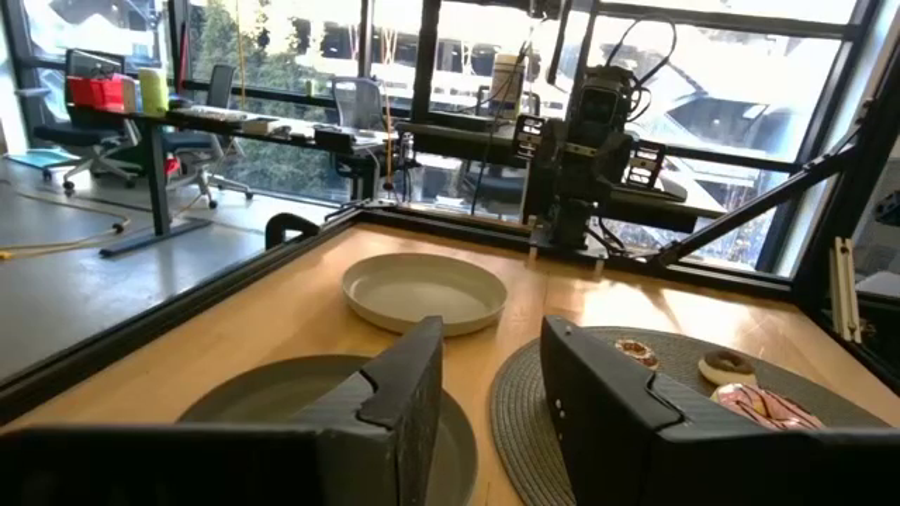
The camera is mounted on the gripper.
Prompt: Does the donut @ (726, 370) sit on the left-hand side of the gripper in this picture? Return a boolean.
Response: False

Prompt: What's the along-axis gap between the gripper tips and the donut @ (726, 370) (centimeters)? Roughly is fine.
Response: Close to 28 centimeters.

